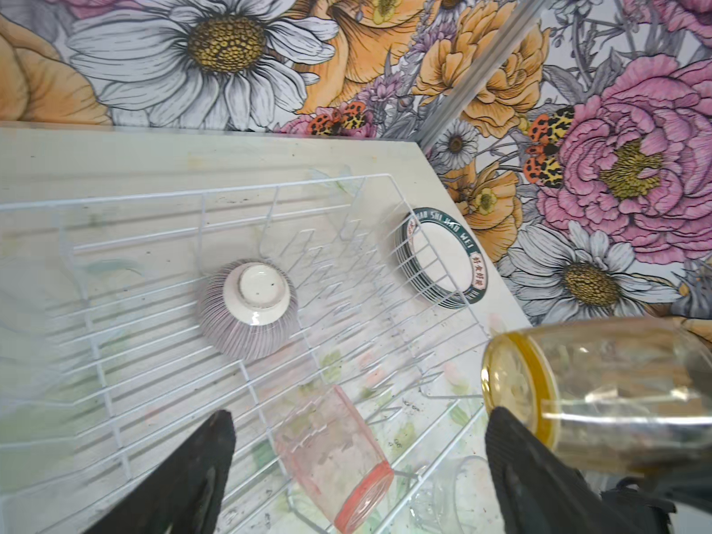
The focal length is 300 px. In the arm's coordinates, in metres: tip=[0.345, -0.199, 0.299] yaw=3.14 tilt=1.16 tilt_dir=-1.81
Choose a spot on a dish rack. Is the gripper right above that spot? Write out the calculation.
Dish rack: at (98, 375)
Going straight down, the gripper lands at: (220, 474)
Error right in the picture ~ -0.128 m
Error up in the picture ~ 0.072 m
Picture right, in the arm's axes = (cos(yaw), sin(yaw)) = (cos(3.14), sin(3.14)) = (-1.000, 0.002)
Picture up, in the arm's axes = (-sin(yaw), cos(yaw)) = (-0.002, -1.000)
Move = error right * picture right + error up * picture up = -0.128 * (-1.000, 0.002) + 0.072 * (-0.002, -1.000) = (0.128, -0.072) m
Target = tip + move = (0.345, -0.199) + (0.128, -0.072) = (0.473, -0.271) m
Distance to move = sqrt(0.128**2 + (-0.072)**2) = 0.147 m
Lined up (within 0.02 m)? 0.147 >= 0.02, so no
